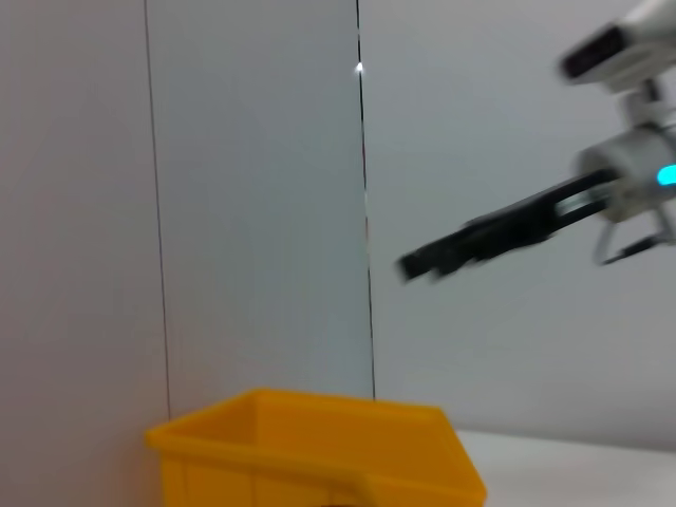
### Compared with the spot at pixel (387, 184), is the spot at pixel (632, 464) closer to the camera?
A: Yes
B: No
A

### The spot at pixel (303, 37) is further than the spot at pixel (100, 379) by how much?
A: 413mm
B: 643mm
C: 265mm
D: 170mm
C

### Estimate how far from the lens the spot at pixel (498, 190) is.
A: 805mm
B: 254mm
C: 1431mm
D: 452mm
A

### Please tell me the depth of the spot at pixel (369, 287) as seen from the camera.
A: 890mm
B: 623mm
A

### Depth of the spot at pixel (594, 271) from the viewer?
A: 2141mm
B: 767mm
C: 1282mm
D: 459mm
B

### Straight-line distance, the spot at pixel (303, 37) to the spot at pixel (369, 287)?
A: 137mm
B: 341mm
C: 87mm
D: 217mm
B

### Straight-line distance, the spot at pixel (387, 184) to the spot at pixel (498, 190)?
A: 146mm
B: 293mm
C: 73mm
D: 590mm
A

